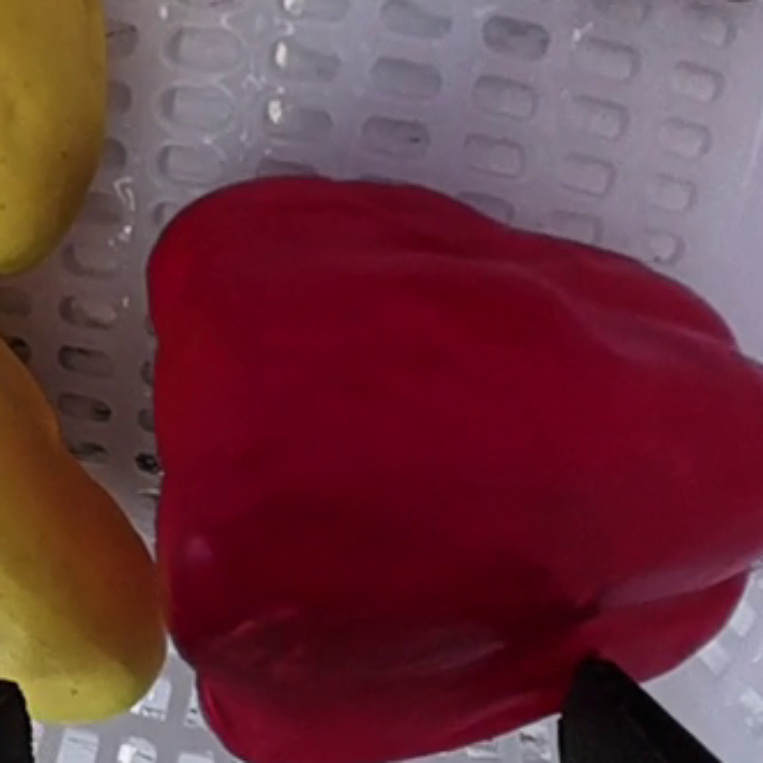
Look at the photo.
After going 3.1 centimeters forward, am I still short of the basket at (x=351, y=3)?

yep

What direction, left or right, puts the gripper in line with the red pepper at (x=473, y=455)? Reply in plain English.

The lateral correction needed for the red pepper at (x=473, y=455) is to the right.

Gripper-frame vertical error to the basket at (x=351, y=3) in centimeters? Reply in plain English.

In the wrist view, the vertical jog that puts the tool tip in line with the basket at (x=351, y=3) is 8.1 centimeters up.

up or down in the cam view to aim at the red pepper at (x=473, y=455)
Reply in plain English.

To point right at the red pepper at (x=473, y=455), the image-frame shift for the gripper is up.

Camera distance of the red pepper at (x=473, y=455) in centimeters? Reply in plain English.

From where the picture was taken, the red pepper at (x=473, y=455) is about 7.4 centimeters away.

